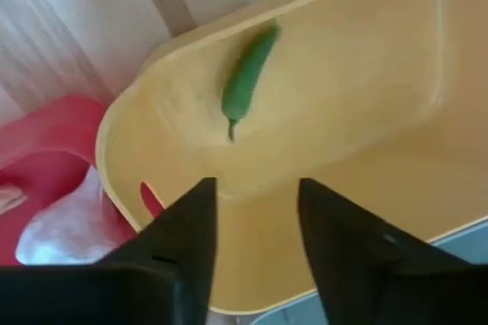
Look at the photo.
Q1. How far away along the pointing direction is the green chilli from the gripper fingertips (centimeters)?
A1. About 9.3 centimetres

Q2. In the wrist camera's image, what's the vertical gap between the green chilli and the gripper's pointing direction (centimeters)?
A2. 2.2 centimetres up

